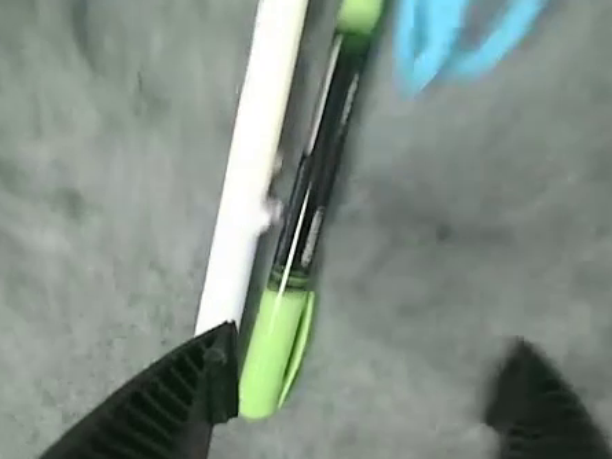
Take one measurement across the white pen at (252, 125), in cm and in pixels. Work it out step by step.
True size ≈ 1.2 cm
Endpoints: (236, 122), (280, 130)
Size in the image = √((280 − 236)² + (130 − 122)²) = 45 px
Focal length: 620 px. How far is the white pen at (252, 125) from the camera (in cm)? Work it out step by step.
Depth = focal length × true size / size in the image = 620 × 1.2 / 45 = 16.5 cm
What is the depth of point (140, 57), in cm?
17.1
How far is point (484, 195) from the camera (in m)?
0.182
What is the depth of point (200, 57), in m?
0.171
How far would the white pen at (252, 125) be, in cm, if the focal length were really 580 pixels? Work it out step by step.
Depth = focal length × true size / size in the image = 580 × 1.2 / 45 = 15.5 cm
